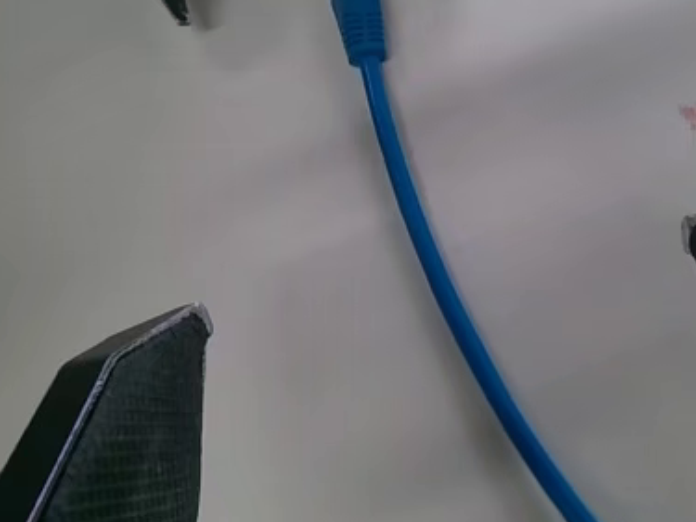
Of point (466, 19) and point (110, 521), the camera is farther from point (466, 19).
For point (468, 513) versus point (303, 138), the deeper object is point (303, 138).
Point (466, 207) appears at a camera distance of 7 inches.
